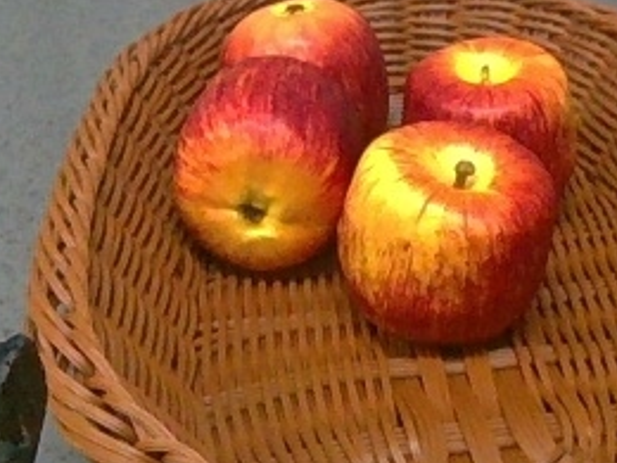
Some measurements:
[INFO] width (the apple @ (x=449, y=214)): 6.3 centimetres
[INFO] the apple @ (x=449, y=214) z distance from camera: 27.8 centimetres
